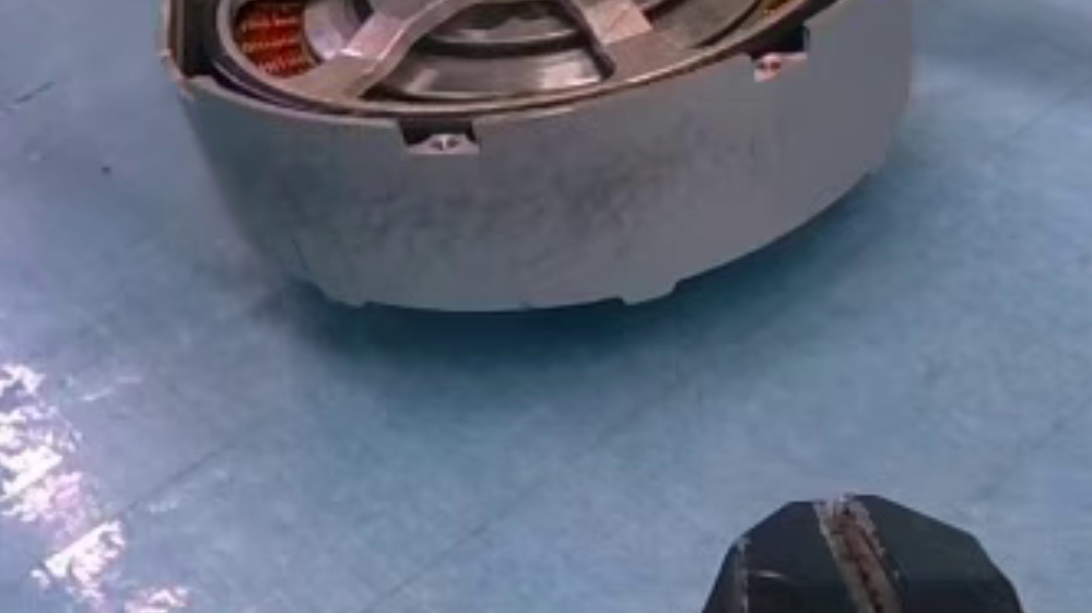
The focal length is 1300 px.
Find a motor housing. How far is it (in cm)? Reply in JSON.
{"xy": [572, 201], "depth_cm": 13.6}
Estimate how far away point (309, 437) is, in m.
0.154
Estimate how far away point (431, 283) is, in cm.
14.6
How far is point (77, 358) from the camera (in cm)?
17.0
